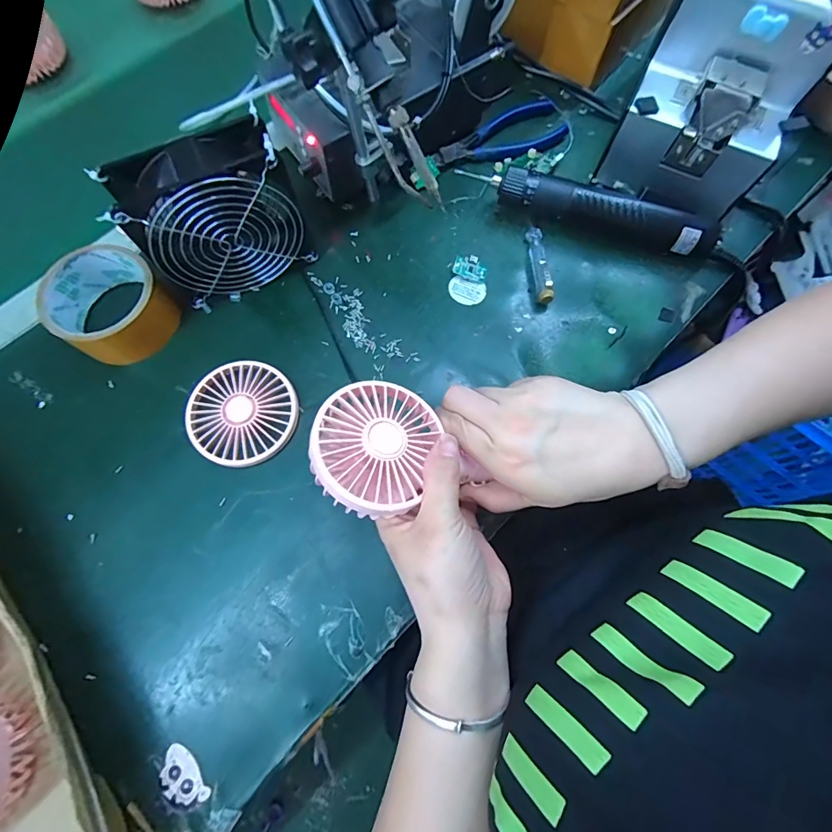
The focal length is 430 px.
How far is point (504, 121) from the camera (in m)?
0.427
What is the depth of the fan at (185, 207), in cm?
34.5
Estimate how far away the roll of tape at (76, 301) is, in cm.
36.2
